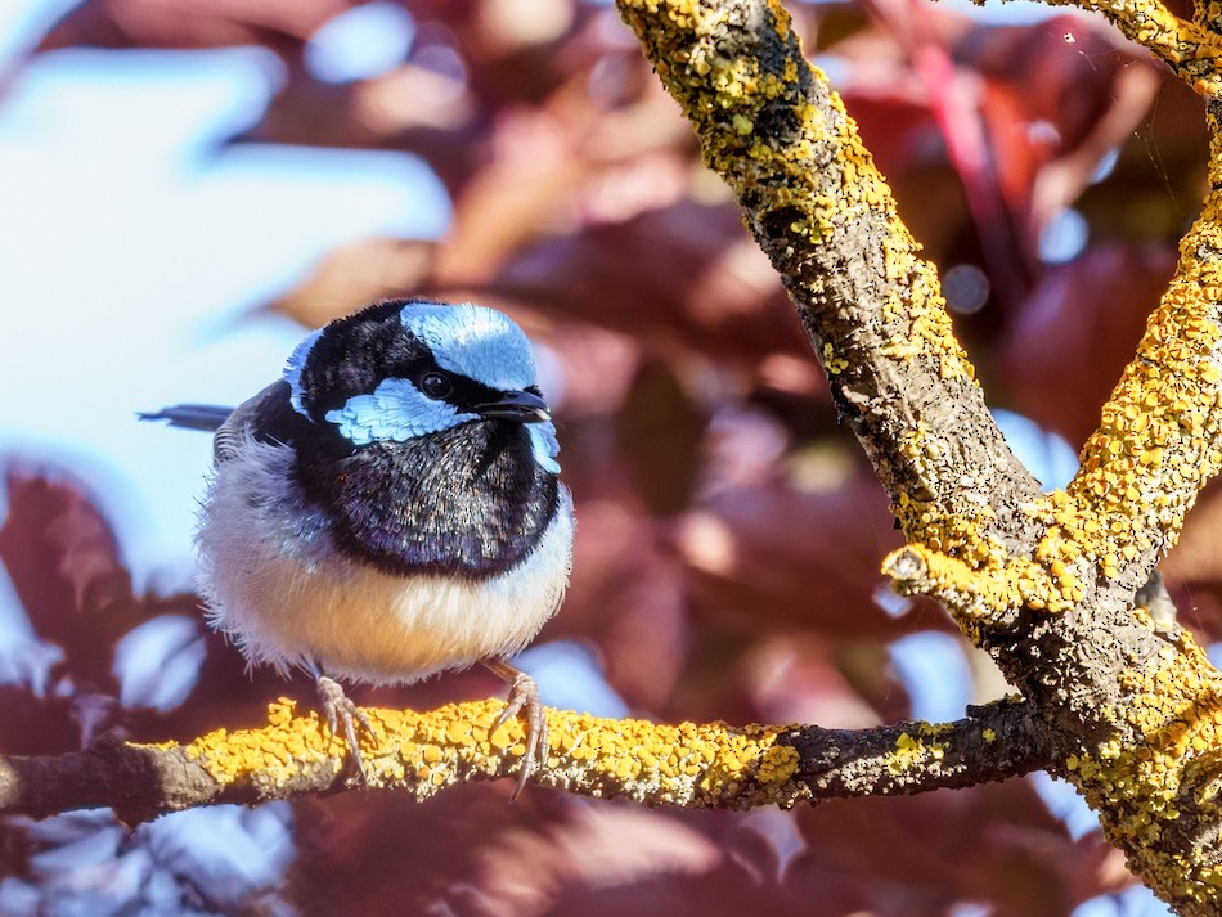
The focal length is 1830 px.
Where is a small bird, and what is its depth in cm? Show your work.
Location: (387, 508)
Edges: (359, 772), (410, 300)
Span in pixels = sqrt((410 - 359)^2 + (772 - 300)^2) = 475 px
Physical span ≈ 6.8 cm
Distance = focal length * physical span / span in pixels = 1830 * 6.8 / 475 = 26.2 cm
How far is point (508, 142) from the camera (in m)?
0.20
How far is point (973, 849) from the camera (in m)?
0.20
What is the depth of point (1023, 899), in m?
0.20
